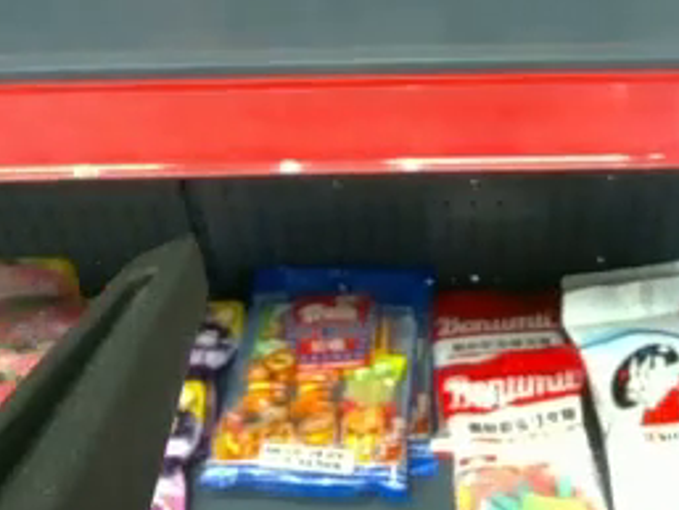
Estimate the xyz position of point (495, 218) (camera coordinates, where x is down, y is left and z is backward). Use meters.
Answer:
(-0.033, -0.145, -0.791)

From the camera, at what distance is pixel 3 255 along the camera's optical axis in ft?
2.885

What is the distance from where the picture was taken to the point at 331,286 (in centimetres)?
80.6

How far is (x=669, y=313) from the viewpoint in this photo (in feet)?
2.338

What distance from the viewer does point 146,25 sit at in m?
0.412

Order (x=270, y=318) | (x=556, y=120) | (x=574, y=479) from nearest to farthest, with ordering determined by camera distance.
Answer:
(x=556, y=120), (x=574, y=479), (x=270, y=318)

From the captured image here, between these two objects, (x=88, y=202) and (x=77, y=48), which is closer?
(x=77, y=48)

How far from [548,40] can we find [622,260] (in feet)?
1.609

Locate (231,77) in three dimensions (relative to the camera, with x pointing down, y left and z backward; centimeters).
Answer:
(-7.2, 4.3, -37.4)

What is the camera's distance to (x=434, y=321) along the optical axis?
2.638 feet

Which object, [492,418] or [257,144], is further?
[492,418]

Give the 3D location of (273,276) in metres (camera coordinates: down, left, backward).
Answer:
(0.021, 0.058, -0.823)

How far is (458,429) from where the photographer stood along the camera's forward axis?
2.224 feet

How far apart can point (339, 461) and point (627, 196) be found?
0.349 m

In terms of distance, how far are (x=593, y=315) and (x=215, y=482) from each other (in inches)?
13.19

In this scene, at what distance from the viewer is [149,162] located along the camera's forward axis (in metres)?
0.385

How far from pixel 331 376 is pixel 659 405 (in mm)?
270

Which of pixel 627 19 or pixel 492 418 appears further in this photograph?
pixel 492 418

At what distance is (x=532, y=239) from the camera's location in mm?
803

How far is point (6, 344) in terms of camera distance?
32.17 inches

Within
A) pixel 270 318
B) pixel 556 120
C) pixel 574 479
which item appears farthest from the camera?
pixel 270 318

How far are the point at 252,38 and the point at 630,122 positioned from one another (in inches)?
6.58

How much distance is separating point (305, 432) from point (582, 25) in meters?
0.422
